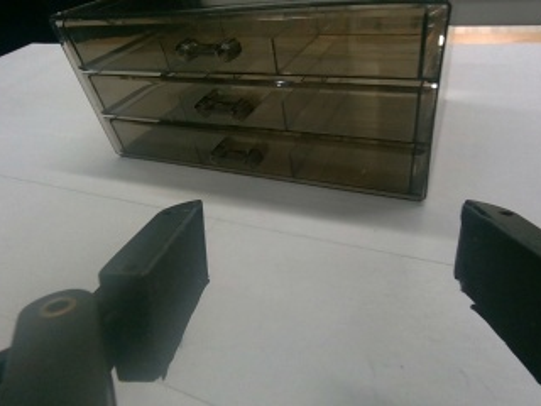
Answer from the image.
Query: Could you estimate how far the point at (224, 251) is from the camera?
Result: I'd say 0.204 meters.
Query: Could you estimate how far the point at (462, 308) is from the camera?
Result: I'd say 0.152 meters.
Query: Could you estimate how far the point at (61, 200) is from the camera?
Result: I'd say 0.269 meters.
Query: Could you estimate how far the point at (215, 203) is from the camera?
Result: I'd say 0.236 meters.
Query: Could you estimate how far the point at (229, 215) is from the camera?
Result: I'd say 0.225 meters.
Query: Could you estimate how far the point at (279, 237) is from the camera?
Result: I'd say 0.204 meters.
